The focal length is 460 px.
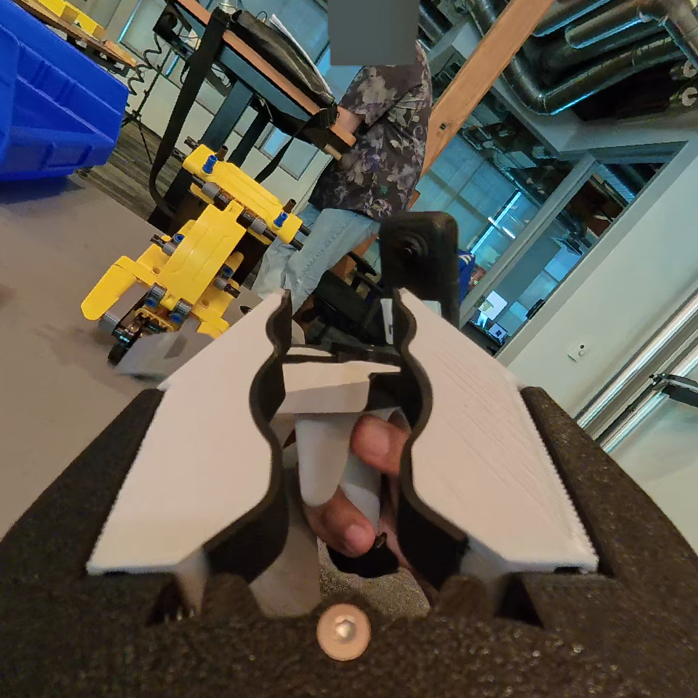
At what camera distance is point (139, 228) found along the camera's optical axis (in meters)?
0.46

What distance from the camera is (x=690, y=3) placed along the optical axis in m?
2.05

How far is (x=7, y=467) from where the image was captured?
15.8cm

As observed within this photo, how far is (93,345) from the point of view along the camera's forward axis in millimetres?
248

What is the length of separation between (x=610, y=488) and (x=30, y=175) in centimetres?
43.8

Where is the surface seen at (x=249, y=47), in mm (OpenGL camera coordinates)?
(-301, 899, -1349)

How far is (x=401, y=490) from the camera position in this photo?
0.07 m

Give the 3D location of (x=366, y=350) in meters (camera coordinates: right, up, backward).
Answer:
(0.008, -0.001, -0.238)

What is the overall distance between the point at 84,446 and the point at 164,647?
0.16 m

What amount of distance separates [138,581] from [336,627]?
28 mm

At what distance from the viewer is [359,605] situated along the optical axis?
232mm

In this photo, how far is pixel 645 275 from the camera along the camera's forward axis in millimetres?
2825

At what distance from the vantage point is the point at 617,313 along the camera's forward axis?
289.6 cm

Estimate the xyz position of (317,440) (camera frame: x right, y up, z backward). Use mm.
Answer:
(-13, -36, -181)

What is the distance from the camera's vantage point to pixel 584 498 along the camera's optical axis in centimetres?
7.2
